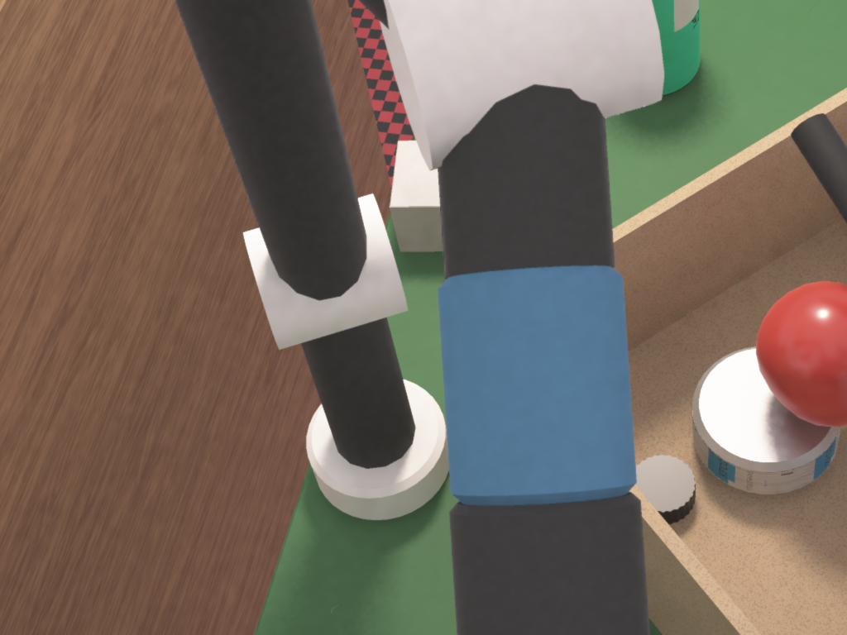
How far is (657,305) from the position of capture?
1058mm

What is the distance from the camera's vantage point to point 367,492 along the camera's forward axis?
1.010 m

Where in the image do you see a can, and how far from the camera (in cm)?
[755, 431], 99.4 cm

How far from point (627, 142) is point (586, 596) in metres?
0.733

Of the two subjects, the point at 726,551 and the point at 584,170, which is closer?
the point at 584,170

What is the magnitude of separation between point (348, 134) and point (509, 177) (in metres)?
1.400

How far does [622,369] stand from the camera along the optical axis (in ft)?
1.606

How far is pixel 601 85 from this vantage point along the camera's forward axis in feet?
1.594

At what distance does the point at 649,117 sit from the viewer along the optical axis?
118.4 centimetres

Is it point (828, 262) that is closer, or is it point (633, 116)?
point (828, 262)

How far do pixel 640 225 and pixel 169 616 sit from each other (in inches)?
28.72

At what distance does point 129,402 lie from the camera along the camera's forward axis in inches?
54.94

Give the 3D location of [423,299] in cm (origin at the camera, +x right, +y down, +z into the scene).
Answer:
(0.0, -1.1, 112.3)

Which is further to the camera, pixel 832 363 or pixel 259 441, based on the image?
pixel 259 441

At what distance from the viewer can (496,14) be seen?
47.4 centimetres

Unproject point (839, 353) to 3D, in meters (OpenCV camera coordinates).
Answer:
(0.221, 0.019, 0.928)

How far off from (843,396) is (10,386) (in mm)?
571

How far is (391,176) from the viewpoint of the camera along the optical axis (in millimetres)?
2367
